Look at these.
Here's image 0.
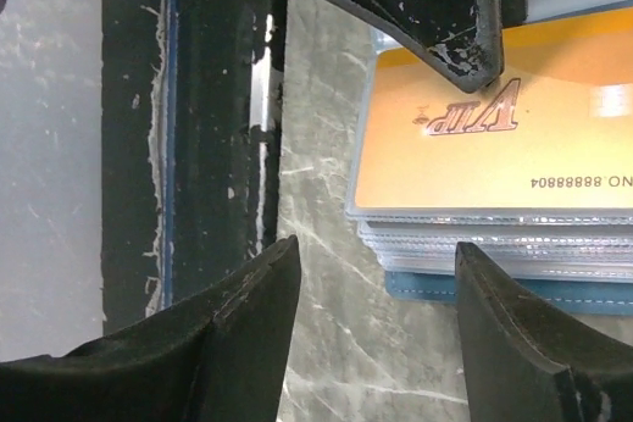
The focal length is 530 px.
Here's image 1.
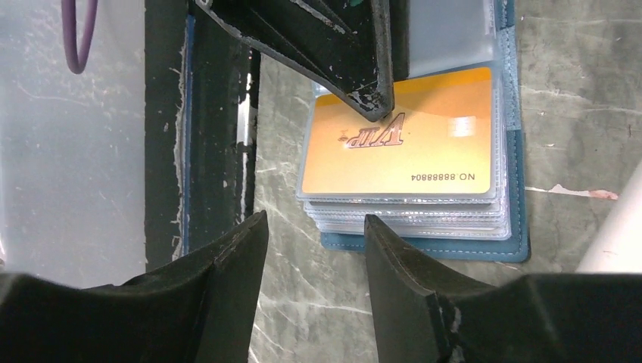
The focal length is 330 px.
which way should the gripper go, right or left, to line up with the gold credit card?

right

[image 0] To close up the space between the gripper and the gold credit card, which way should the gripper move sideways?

right

